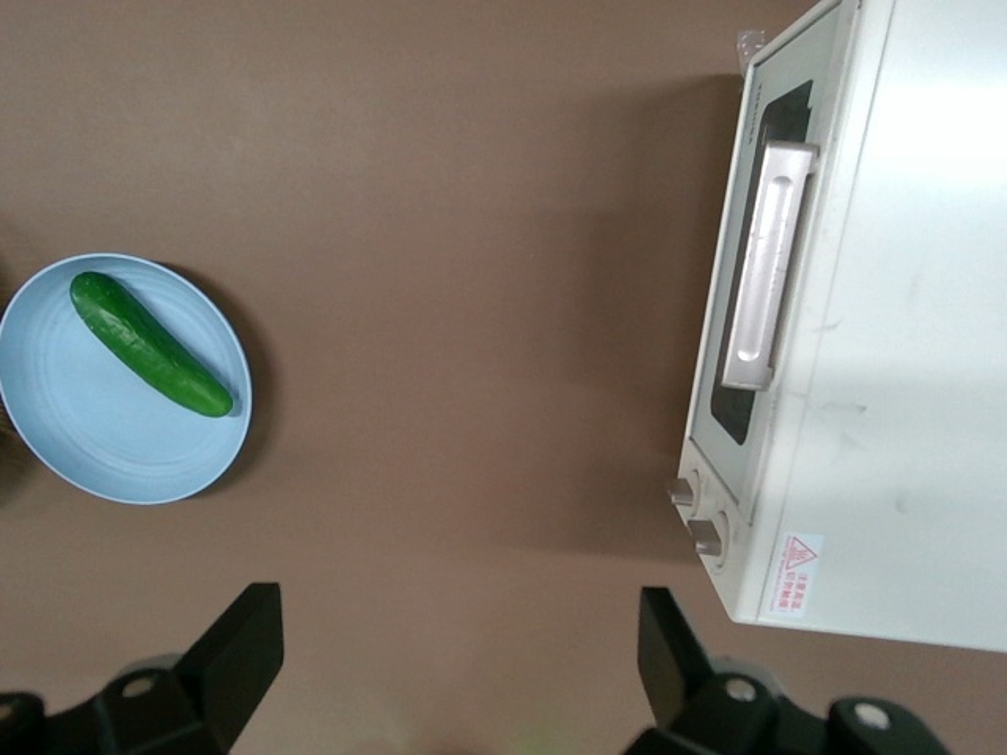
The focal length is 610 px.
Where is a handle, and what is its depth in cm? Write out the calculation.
Position in the image: (767, 268)
Opposite edges: (742, 391), (792, 141)
Apparent span = sqrt((792 - 742)^2 + (391 - 141)^2) = 255 px
Real span ≈ 13.5 cm
Depth = focal length * real span / apparent span = 610 * 13.5 / 255 = 32.3 cm
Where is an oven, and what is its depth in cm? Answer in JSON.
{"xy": [930, 313], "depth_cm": 31.0}
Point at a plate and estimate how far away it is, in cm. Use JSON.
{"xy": [96, 441], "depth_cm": 56.3}
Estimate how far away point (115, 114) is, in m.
0.497
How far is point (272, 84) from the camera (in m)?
0.487
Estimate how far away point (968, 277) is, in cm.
30.5
